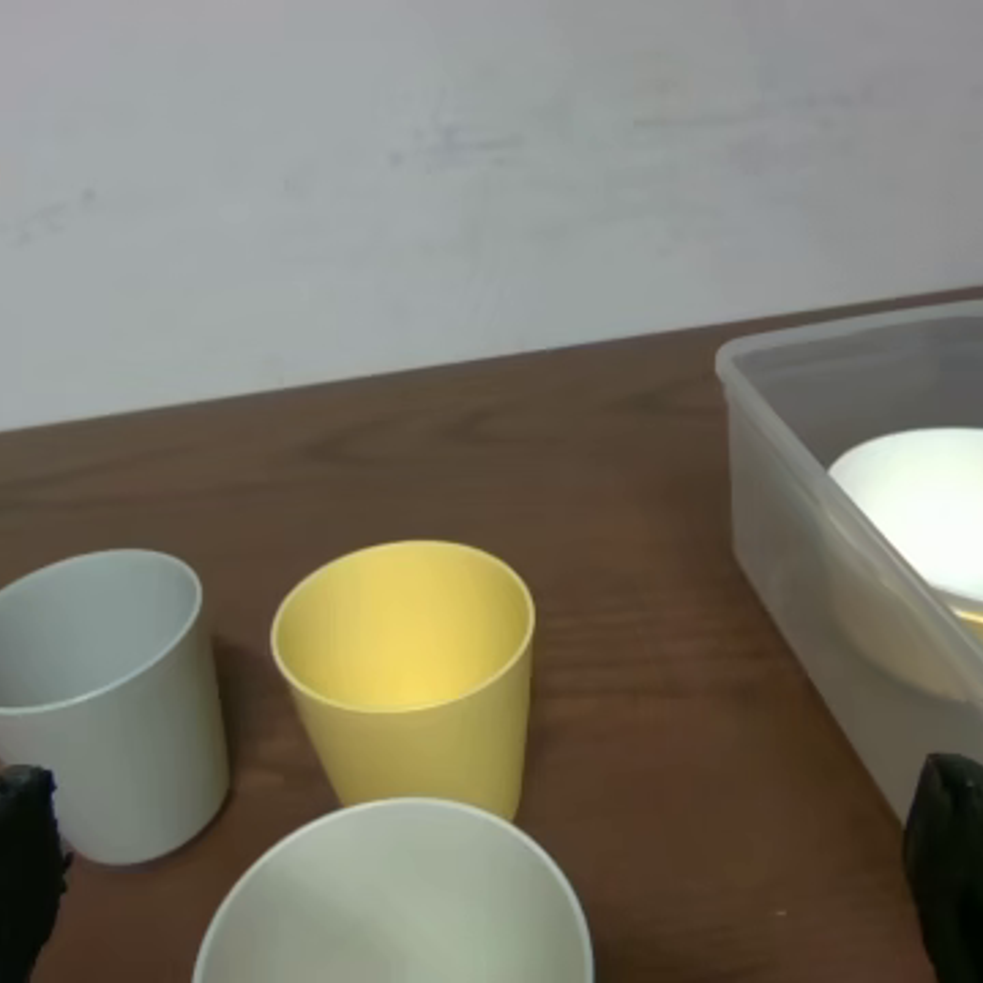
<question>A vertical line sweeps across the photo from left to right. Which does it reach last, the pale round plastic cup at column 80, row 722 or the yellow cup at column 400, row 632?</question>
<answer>The yellow cup.</answer>
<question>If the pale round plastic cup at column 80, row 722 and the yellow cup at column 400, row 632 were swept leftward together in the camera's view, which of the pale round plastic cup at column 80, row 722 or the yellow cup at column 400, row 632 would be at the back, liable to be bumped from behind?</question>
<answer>The yellow cup.</answer>
